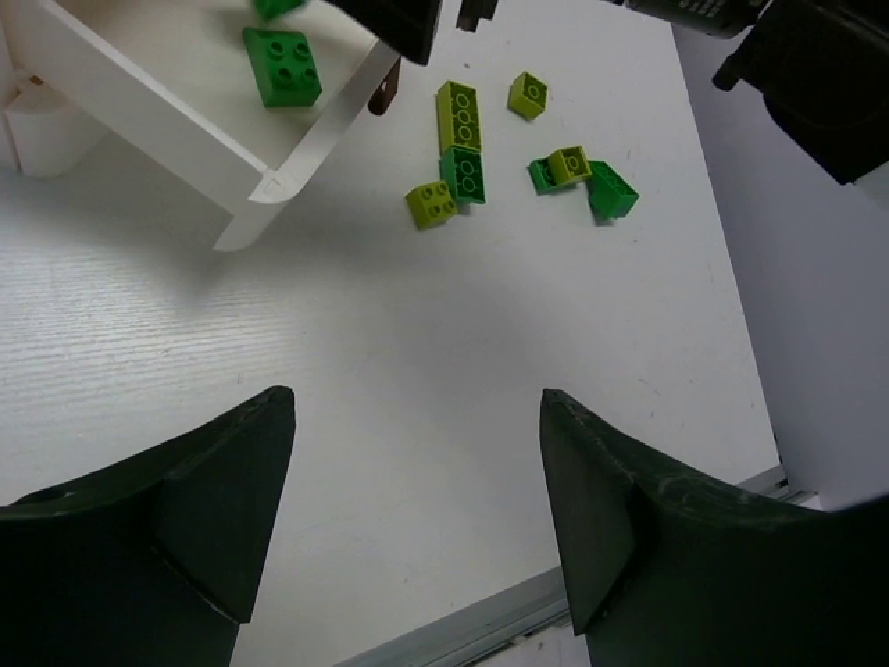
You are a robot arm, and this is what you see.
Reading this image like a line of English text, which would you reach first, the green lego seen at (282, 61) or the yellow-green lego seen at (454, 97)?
the green lego
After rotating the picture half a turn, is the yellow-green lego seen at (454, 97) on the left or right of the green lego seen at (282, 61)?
left
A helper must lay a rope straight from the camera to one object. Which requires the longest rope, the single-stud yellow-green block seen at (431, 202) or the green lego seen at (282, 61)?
the single-stud yellow-green block
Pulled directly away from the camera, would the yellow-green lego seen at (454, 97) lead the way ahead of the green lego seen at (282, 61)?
yes
